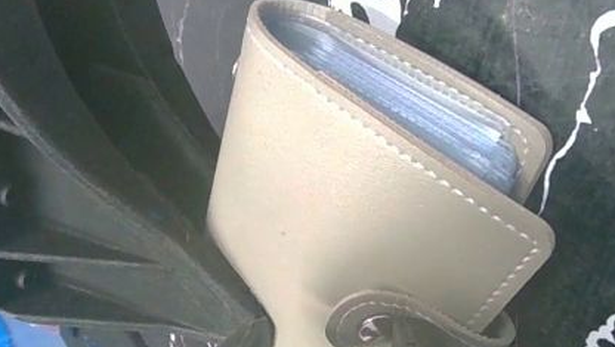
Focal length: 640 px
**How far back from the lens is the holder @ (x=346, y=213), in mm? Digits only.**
141

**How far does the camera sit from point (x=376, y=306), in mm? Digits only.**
144

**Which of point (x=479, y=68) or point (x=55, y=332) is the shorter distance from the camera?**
point (x=479, y=68)

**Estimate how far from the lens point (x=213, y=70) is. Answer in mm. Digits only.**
233

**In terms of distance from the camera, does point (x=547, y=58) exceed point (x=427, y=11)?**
No.

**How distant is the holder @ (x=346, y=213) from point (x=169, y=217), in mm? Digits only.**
52

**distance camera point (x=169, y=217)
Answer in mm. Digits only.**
168

